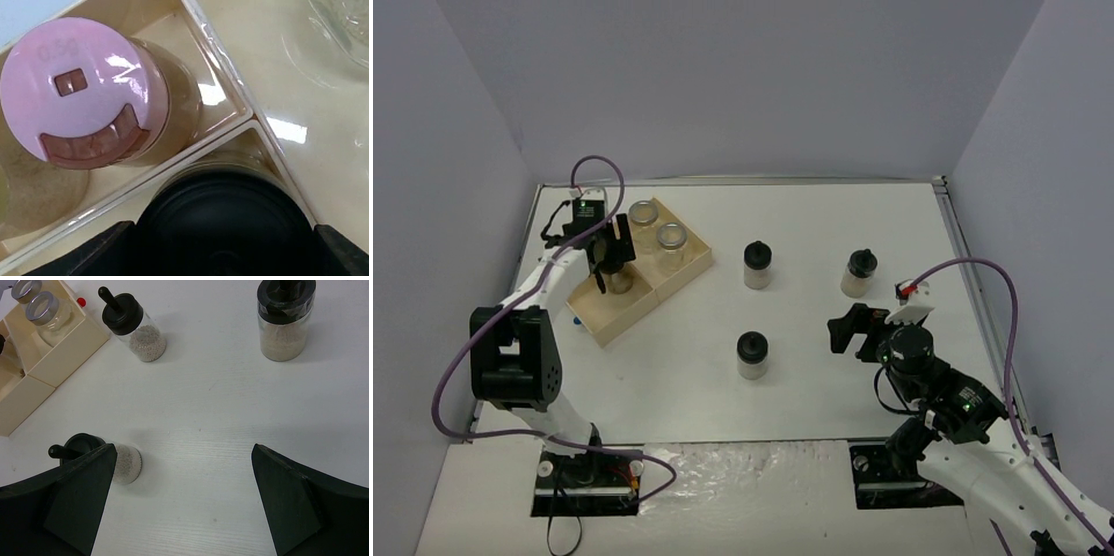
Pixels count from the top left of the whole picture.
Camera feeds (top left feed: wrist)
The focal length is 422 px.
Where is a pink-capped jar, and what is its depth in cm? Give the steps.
Location: (79, 87)
Endpoints: (73, 168), (123, 36)
Size in pixels = sqrt((123 - 73)^2 + (168 - 36)^2) = 141 px
Physical size: about 4.3 cm
Depth = focal length * physical size / size in pixels = 422 * 4.3 / 141 = 12.9 cm
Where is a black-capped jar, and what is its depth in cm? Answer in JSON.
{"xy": [224, 264], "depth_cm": 11.0}
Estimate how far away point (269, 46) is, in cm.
23.1
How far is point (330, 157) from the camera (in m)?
0.239
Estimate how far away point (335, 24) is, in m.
0.230
